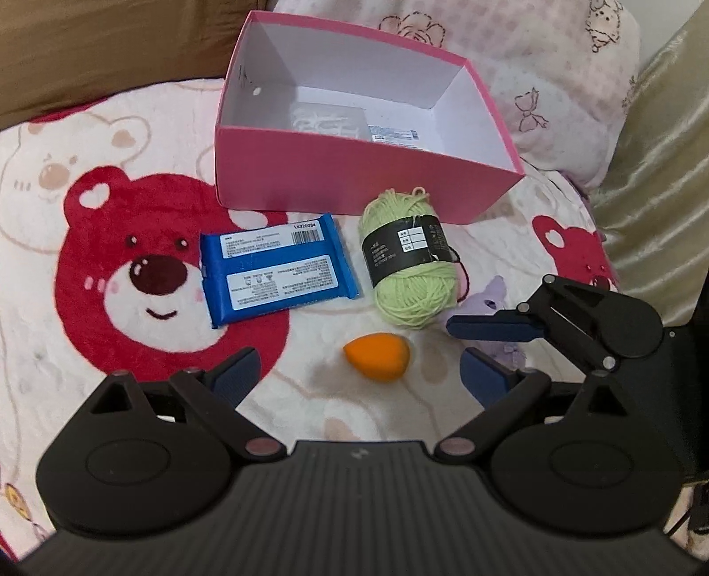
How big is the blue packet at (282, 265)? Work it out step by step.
Real size ≈ 12.8 cm
Endpoints: (202, 282), (344, 252)
Size in the image = sqrt((344 - 202)^2 + (282 - 252)^2) = 145 px
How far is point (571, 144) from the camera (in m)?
0.440
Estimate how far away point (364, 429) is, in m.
0.250
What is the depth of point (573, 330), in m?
0.143
